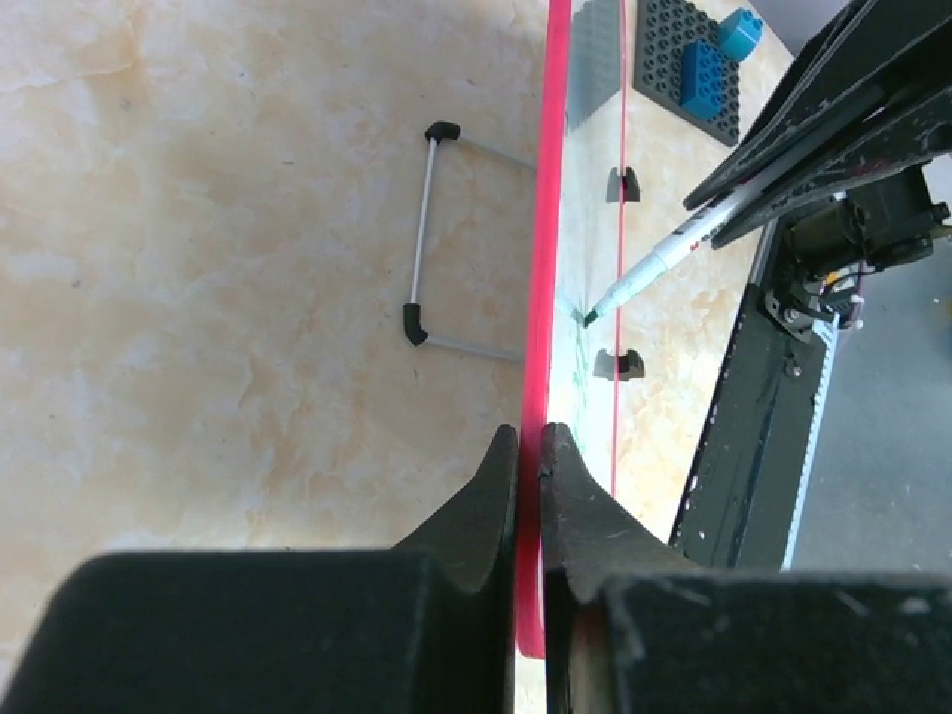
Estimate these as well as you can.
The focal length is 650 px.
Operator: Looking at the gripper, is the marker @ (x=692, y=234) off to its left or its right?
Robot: right
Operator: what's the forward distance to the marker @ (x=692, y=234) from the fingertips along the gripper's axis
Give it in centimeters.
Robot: 9.7
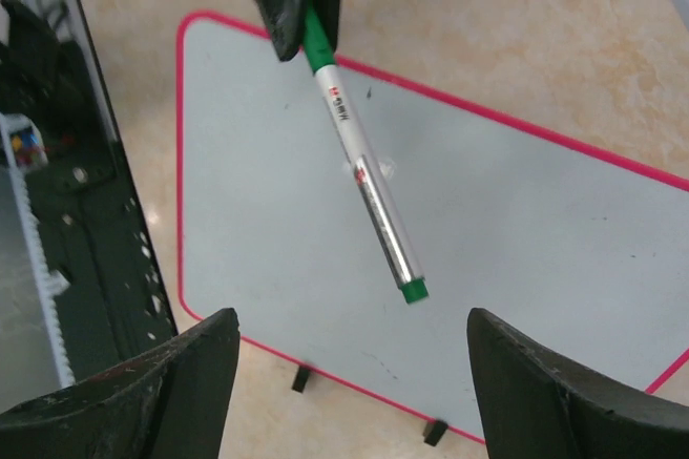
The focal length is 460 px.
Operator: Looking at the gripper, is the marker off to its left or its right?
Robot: left
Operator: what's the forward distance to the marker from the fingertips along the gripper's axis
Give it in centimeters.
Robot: 9.7
